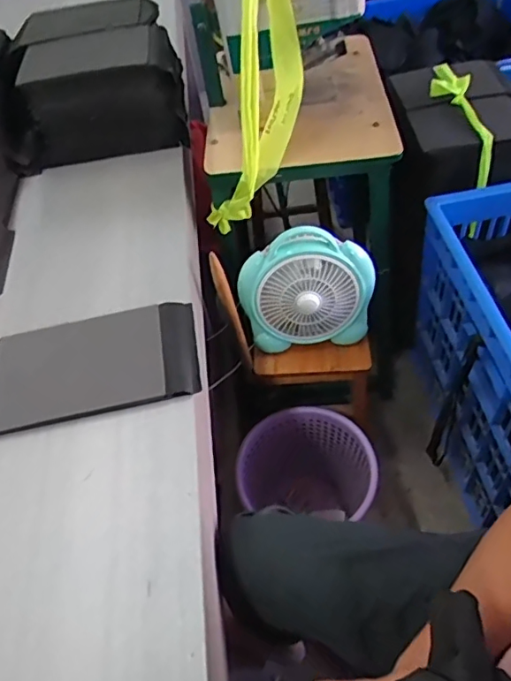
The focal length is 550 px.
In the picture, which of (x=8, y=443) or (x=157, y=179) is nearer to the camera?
(x=8, y=443)

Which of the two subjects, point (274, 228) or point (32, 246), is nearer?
point (32, 246)

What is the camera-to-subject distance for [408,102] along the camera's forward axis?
44.27 inches

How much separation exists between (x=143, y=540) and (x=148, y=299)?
361mm

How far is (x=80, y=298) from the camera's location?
815 mm

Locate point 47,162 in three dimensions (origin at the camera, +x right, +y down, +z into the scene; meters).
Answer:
(-0.373, -0.320, 0.988)

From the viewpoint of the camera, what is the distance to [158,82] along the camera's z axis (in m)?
0.902

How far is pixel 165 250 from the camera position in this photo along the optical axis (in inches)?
33.69

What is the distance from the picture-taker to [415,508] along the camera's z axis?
1266mm

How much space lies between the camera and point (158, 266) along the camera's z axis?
0.841 m

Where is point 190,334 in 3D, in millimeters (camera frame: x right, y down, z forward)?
(-84, -8, 707)

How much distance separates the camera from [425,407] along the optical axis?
1310mm

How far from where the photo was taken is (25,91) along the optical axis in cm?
88.8

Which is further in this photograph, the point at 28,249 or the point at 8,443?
the point at 28,249

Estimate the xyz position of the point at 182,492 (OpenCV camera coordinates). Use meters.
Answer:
(-0.078, 0.162, 0.585)

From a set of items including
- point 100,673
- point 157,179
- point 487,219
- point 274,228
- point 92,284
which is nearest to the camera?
point 100,673

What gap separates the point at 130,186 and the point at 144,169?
0.167ft

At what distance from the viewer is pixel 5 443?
64.4cm

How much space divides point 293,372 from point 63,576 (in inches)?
22.78

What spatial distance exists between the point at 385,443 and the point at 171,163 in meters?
0.796

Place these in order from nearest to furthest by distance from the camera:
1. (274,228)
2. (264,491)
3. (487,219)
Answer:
(487,219)
(264,491)
(274,228)

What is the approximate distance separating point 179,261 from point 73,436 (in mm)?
319

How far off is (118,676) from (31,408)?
1.026 feet
